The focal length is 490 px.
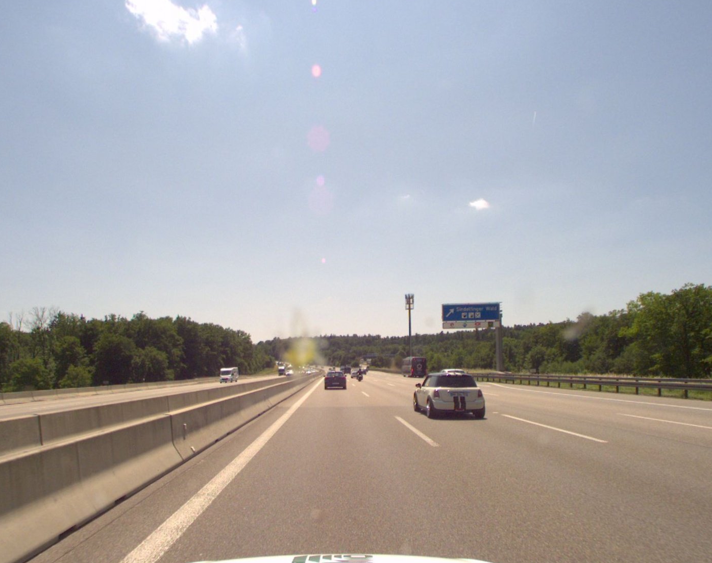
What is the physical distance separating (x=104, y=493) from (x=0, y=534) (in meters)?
1.66

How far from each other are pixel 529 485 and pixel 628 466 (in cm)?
226

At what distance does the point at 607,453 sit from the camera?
868cm

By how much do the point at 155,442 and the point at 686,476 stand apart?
763 cm

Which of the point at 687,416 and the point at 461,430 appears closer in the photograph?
the point at 461,430

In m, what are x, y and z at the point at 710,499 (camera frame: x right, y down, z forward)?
(4.05, 2.47, 5.60)

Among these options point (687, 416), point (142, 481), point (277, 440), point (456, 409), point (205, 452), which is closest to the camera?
point (142, 481)

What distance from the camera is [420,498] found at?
560 centimetres

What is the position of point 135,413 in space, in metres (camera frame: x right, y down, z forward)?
(-5.15, 3.00, 10.86)

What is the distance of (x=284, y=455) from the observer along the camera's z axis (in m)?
8.49

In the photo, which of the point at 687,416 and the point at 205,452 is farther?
the point at 687,416

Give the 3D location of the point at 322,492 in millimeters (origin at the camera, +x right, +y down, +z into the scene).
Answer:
(-429, 2592, 5820)

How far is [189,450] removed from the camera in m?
7.99

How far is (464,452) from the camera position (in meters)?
8.77

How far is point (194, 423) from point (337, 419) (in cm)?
650

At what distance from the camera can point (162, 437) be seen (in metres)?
7.26

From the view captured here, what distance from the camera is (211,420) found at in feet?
33.9

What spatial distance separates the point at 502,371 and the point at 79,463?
5877 centimetres

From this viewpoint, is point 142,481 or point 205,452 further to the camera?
point 205,452

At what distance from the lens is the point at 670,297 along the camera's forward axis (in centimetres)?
8357

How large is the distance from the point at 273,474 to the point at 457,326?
54.6m

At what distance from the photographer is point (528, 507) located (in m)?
5.26

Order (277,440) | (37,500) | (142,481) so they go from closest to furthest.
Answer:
(37,500) < (142,481) < (277,440)
